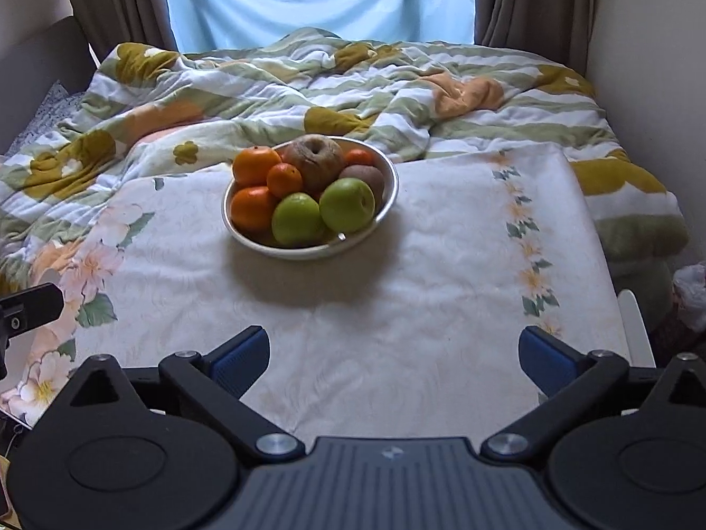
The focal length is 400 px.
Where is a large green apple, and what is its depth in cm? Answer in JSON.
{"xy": [346, 203], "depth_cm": 35.3}
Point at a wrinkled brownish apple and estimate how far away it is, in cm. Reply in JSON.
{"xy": [316, 156], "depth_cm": 40.4}
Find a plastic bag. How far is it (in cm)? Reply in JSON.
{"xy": [700, 287], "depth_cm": 61.7}
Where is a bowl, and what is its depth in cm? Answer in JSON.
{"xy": [342, 242], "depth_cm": 35.7}
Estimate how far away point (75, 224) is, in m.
0.71
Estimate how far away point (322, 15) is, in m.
1.39
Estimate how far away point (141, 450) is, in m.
0.05
